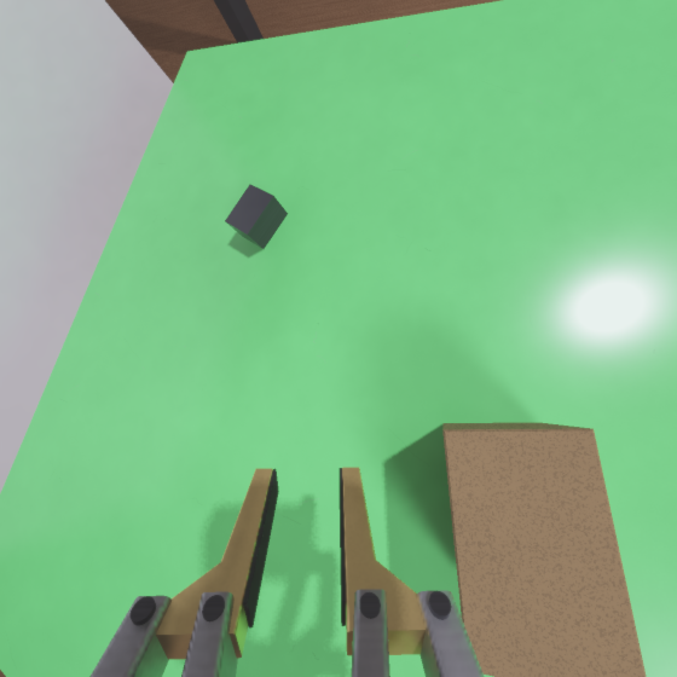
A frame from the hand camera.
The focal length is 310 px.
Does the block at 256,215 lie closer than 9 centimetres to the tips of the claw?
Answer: no
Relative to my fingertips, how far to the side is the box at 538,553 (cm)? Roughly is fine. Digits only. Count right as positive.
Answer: +8
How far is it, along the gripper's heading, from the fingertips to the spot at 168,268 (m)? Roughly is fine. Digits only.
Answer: 0.23
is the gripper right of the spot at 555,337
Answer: no
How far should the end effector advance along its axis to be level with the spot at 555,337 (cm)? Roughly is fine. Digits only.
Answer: 9
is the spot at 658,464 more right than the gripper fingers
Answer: yes
